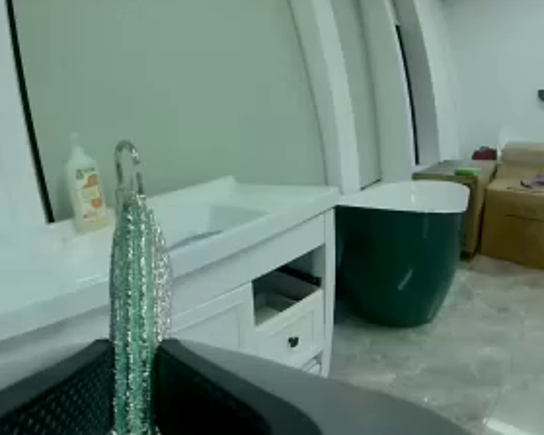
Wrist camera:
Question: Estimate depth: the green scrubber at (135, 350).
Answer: 9.2 centimetres

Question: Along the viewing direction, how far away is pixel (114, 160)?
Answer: 96.3 centimetres

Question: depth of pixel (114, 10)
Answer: 88.2 centimetres

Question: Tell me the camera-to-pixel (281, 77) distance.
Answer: 154.8 centimetres

